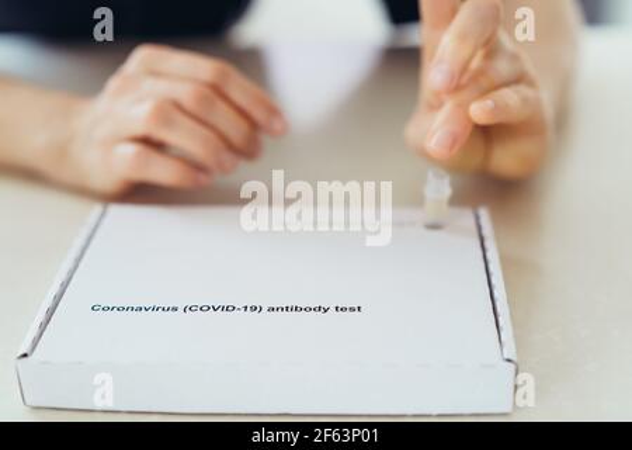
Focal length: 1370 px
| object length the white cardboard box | 23 cm |
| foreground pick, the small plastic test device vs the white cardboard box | the white cardboard box |
